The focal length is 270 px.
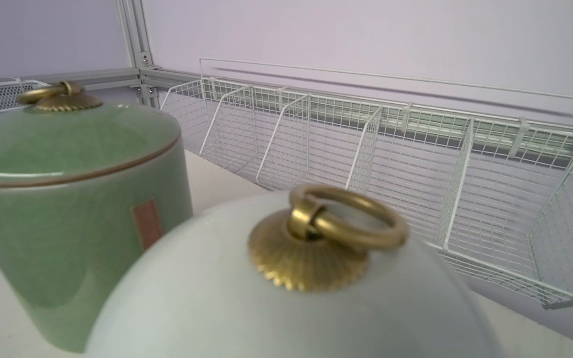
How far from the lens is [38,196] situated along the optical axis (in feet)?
0.276

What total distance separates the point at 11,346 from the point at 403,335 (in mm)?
165

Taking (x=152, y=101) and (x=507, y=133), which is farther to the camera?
(x=152, y=101)

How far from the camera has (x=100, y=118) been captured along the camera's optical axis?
0.105 m

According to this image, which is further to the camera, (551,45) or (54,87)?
(551,45)

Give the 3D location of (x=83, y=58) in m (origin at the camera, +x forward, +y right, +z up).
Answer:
(0.517, -0.378, 0.207)

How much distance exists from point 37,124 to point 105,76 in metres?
0.538

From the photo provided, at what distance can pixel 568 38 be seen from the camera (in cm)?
27.1

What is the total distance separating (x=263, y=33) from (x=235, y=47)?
0.061m

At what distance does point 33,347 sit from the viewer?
4.66 inches

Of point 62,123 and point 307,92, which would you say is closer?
point 62,123

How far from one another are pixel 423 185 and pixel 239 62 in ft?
1.136

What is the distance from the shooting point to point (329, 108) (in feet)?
1.349

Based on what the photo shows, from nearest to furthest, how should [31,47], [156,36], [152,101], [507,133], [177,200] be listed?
[177,200]
[507,133]
[31,47]
[156,36]
[152,101]

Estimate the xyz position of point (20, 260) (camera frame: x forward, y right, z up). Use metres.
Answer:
(0.095, -0.094, -0.027)

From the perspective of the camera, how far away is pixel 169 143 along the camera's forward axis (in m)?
0.113

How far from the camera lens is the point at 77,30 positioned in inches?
19.72

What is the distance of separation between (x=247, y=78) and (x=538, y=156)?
40.9 cm

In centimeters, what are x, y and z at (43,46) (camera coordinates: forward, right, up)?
(46.5, -40.7, 20.5)

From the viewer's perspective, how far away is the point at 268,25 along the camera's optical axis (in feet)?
1.405

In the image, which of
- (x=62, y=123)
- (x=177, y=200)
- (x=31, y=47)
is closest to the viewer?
(x=62, y=123)

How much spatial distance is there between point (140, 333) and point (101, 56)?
0.627 meters

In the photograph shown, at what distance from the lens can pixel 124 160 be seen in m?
0.094
